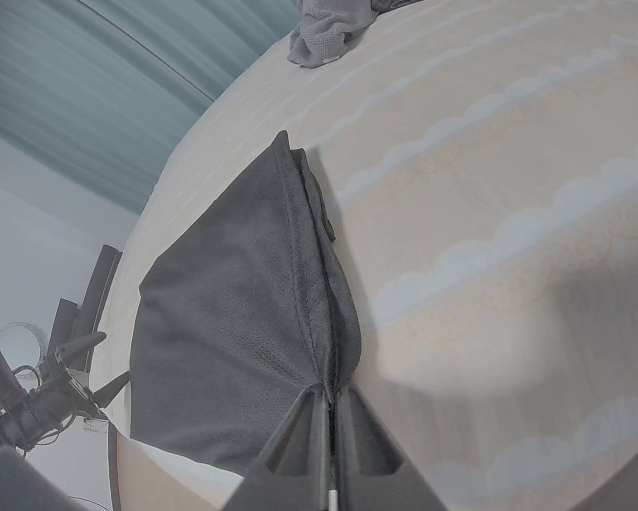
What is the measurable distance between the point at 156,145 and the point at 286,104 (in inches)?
74.18

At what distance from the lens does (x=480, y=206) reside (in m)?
0.088

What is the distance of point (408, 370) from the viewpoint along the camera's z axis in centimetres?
7.9

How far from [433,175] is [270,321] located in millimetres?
116

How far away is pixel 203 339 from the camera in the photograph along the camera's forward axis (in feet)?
0.516

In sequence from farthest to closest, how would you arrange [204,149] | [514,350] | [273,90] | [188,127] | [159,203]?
[188,127] → [159,203] → [204,149] → [273,90] → [514,350]

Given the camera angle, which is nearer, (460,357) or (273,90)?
(460,357)

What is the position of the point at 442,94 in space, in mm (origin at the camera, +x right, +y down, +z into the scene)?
(81, -107, 126)

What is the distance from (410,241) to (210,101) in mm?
1762

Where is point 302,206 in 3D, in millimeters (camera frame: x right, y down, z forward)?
(-10, -28, 137)

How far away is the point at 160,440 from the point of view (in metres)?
0.144

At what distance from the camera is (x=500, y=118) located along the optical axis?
0.095m

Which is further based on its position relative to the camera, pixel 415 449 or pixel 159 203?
pixel 159 203

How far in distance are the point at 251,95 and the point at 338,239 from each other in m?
0.522

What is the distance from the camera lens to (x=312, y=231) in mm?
125

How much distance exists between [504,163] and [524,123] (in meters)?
0.031

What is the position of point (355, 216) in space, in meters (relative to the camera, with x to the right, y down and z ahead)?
(0.021, -0.022, 0.131)

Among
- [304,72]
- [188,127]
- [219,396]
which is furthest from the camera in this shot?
[188,127]

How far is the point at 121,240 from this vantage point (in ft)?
6.513

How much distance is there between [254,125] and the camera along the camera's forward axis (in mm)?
327

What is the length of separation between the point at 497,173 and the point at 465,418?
101mm

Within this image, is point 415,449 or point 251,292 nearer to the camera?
point 415,449

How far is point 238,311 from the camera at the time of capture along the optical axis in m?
0.144
